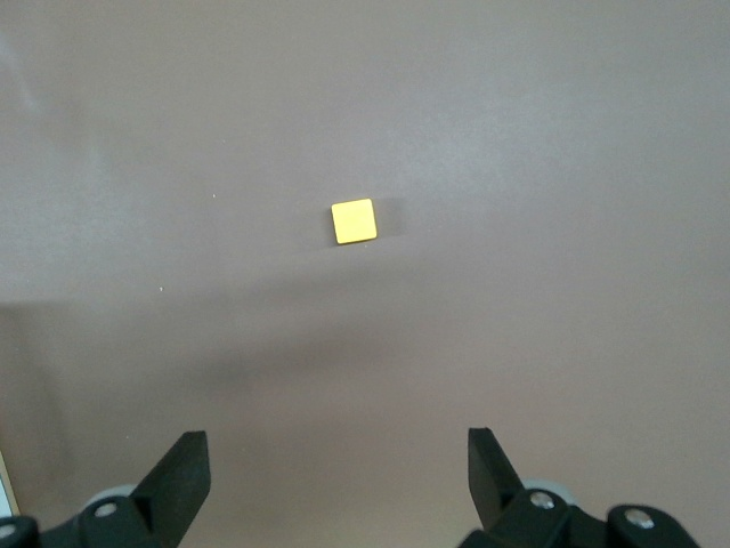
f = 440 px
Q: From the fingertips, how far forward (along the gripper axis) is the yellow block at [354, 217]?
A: About 402 mm, forward only.
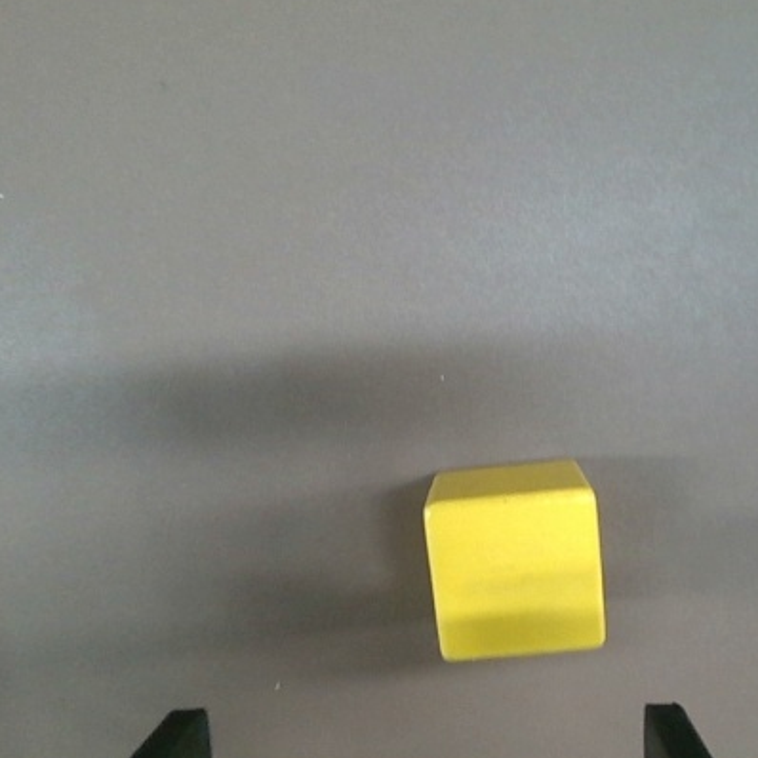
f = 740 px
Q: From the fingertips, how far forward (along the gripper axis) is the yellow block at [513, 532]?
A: About 49 mm, forward only.
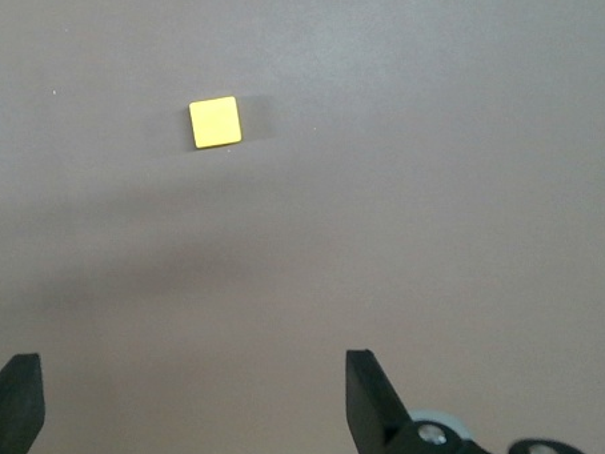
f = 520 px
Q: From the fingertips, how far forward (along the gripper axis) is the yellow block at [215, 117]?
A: About 410 mm, forward only.
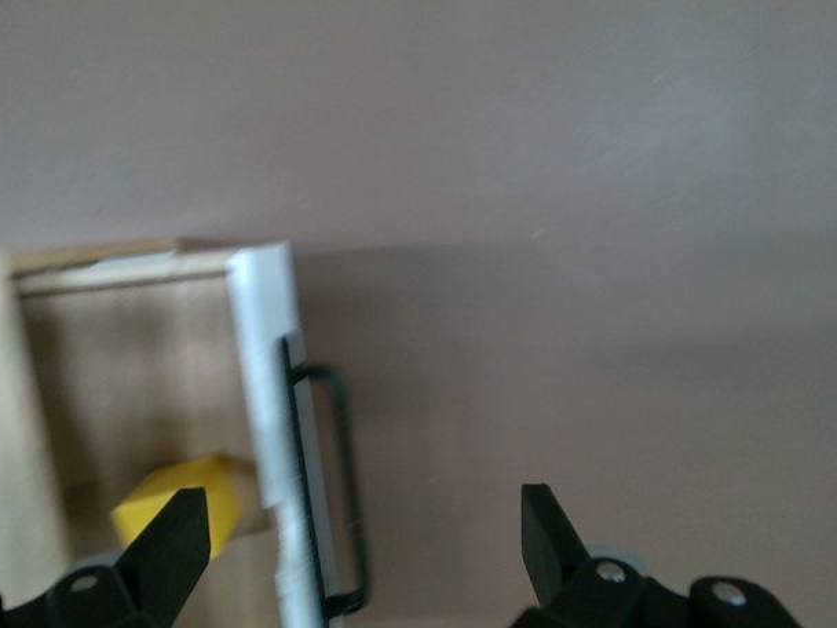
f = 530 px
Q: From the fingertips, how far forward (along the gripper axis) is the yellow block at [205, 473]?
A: About 181 mm, forward only.
